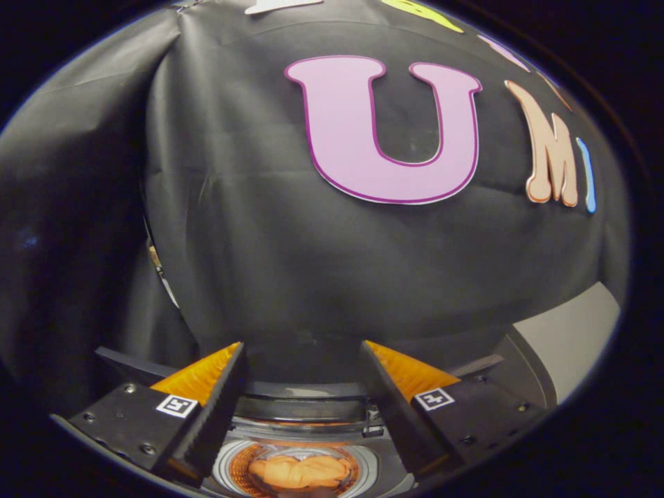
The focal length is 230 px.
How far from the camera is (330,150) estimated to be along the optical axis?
275mm

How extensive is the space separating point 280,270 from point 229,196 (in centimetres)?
14.8

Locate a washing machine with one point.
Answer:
[299, 443]

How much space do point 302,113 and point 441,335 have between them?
0.476 meters

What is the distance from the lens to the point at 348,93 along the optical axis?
235mm

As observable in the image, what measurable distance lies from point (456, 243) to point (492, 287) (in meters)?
0.140

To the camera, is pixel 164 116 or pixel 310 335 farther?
pixel 310 335

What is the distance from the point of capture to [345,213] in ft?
1.011

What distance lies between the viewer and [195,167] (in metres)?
0.265

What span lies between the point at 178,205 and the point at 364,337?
0.386 metres

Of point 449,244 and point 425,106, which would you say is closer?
point 425,106

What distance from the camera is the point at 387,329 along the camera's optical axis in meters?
0.362

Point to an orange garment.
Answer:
(299,472)

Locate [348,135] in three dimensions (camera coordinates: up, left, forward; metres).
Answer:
(0.172, -0.027, 0.265)

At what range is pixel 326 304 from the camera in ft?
1.164

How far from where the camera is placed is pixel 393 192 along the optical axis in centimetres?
29.3

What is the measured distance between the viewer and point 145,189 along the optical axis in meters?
0.246

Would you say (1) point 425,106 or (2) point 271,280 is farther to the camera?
(2) point 271,280

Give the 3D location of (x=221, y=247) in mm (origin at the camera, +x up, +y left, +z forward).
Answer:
(4, 168, 319)
